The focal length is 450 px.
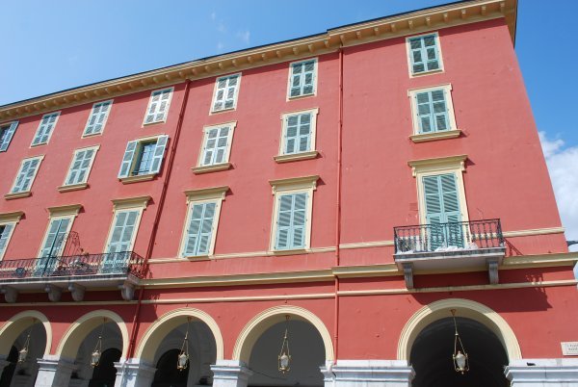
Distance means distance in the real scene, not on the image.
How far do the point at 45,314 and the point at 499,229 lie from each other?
14.8 meters

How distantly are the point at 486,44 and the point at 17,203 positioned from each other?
783 inches

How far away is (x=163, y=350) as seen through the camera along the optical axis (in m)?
16.8

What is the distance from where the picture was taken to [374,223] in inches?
528

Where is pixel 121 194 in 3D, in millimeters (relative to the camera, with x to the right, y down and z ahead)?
(-6516, 56, 17719)

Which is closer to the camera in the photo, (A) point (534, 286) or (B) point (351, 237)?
(A) point (534, 286)

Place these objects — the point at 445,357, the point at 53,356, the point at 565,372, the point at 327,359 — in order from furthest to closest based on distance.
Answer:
the point at 445,357, the point at 53,356, the point at 327,359, the point at 565,372

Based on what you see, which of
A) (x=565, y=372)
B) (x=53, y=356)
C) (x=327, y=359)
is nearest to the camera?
(x=565, y=372)

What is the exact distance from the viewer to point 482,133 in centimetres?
1372

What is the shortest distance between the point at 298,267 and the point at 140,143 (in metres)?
9.44

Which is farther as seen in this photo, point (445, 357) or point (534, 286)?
point (445, 357)

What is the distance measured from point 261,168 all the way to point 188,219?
10.3 ft

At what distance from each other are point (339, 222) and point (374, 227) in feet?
3.50

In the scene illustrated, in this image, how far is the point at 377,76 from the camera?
16.4m

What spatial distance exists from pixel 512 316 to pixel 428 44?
9.97 metres

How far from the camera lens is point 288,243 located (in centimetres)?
1413

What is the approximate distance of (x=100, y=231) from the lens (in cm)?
1708

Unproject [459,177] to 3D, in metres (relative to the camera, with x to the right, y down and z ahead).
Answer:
(4.92, -0.46, 13.09)

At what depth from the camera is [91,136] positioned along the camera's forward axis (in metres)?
20.5

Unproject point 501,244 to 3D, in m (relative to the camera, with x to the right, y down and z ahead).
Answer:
(5.21, 1.24, 11.15)

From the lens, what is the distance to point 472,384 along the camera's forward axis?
68.6 feet

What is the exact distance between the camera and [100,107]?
841 inches

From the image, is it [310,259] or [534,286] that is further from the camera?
[310,259]
